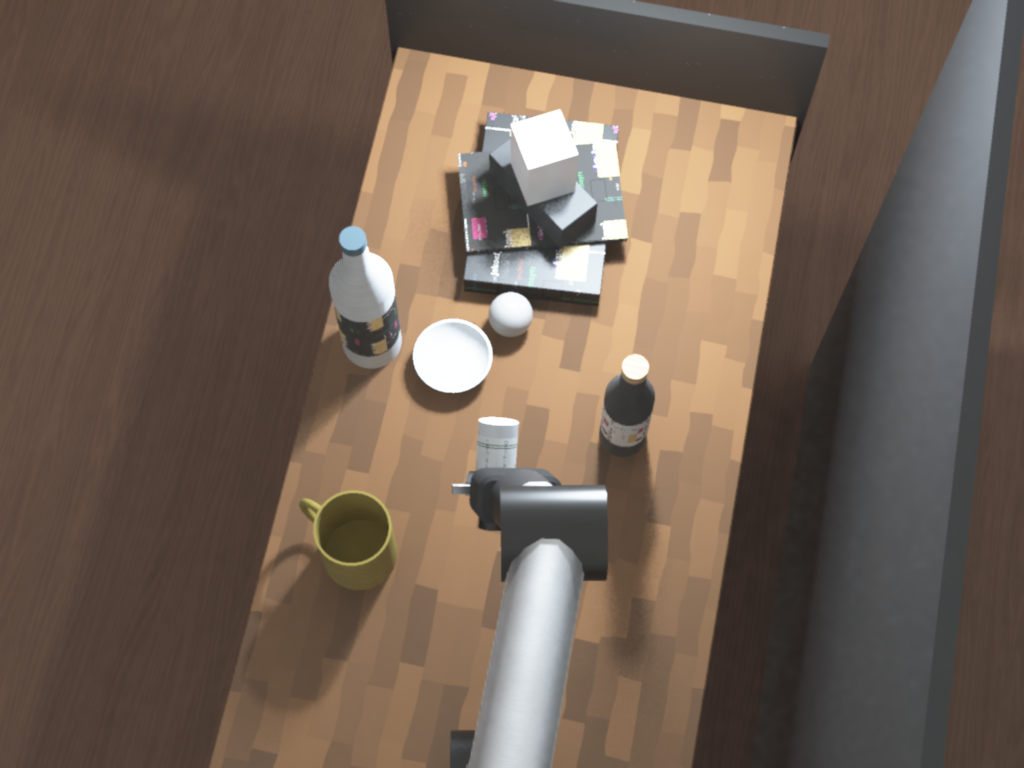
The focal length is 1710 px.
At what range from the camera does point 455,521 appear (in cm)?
212.1

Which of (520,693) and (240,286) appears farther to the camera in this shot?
(240,286)

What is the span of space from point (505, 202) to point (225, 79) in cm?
130.6

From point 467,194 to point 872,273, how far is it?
64.9cm

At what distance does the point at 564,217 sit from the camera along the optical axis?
7.083 ft

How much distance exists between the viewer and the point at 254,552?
3.009m

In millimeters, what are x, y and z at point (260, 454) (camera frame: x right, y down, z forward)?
(-452, 127, 3075)

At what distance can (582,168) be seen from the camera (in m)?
2.247

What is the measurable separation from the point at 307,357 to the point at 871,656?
151.7cm

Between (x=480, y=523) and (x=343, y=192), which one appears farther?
(x=343, y=192)

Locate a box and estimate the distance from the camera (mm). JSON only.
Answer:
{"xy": [543, 157], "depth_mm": 2079}

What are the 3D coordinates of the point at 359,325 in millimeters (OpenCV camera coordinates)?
(-184, -71, 2064)

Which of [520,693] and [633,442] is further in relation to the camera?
[633,442]

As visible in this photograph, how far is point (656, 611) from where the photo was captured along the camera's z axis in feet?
6.826

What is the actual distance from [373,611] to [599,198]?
609mm

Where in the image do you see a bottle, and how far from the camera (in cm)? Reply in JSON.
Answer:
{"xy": [627, 409], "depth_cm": 201.0}

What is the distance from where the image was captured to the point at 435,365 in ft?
7.192

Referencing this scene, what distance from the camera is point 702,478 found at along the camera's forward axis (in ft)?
7.028

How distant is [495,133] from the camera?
2.276 metres
